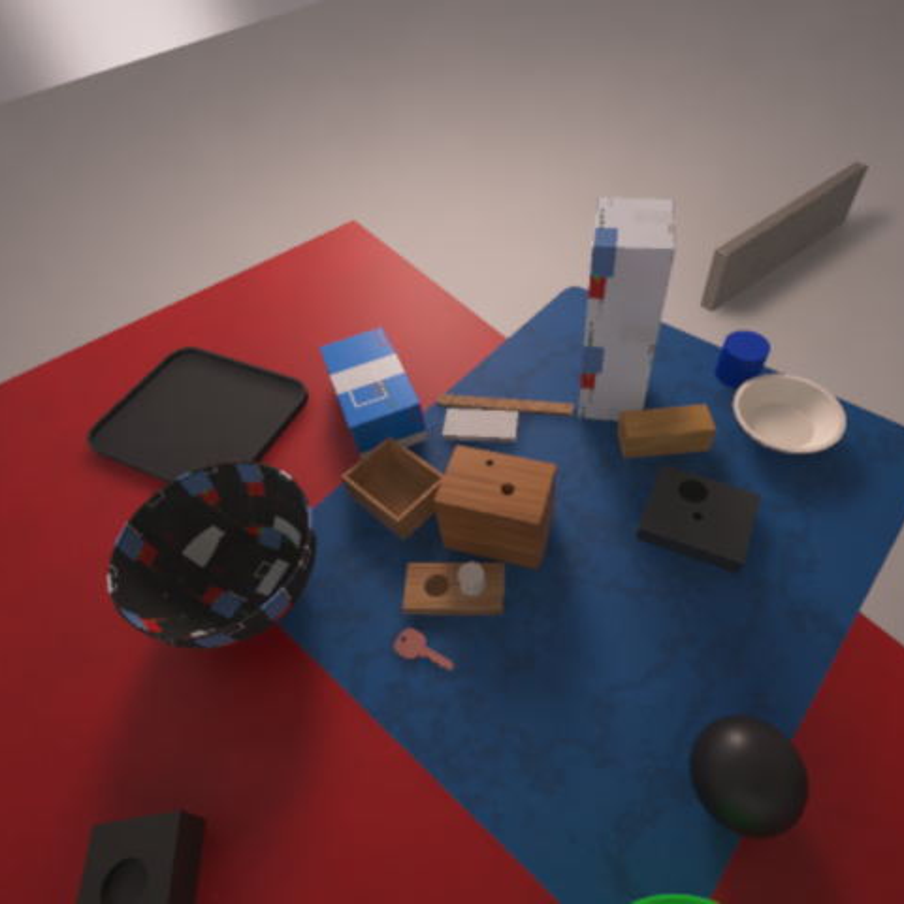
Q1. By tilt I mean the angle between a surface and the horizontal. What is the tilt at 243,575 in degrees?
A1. 0

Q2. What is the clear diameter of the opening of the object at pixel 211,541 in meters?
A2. 0.147

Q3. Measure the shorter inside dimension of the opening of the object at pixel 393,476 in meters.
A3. 0.053

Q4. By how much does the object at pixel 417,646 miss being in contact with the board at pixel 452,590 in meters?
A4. 0.013

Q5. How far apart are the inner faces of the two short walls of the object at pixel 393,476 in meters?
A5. 0.067

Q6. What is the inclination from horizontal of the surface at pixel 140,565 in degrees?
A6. 71

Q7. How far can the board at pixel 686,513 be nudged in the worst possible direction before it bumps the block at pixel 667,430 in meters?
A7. 0.023

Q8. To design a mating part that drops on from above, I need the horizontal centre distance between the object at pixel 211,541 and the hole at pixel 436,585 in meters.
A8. 0.161

